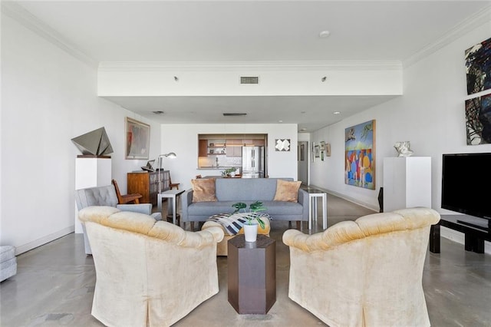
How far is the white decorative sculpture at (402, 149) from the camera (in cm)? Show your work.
Opposite edges: (393, 144), (413, 153)
Real span ≈ 36.6 cm
Apparent span = sqrt((413 - 393)^2 + (153 - 144)^2) = 22 px
Focal length ≈ 230 px
Distance = focal length * real span / apparent span = 230 * 36.6 / 22 = 382.6 cm
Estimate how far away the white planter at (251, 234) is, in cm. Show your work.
Opposite edges: (250, 223), (250, 242)
Real span ≈ 15.0 cm
Apparent span = 242 - 223 = 19 px
Distance = focal length * real span / apparent span = 230 * 15.0 / 19 = 181.6 cm
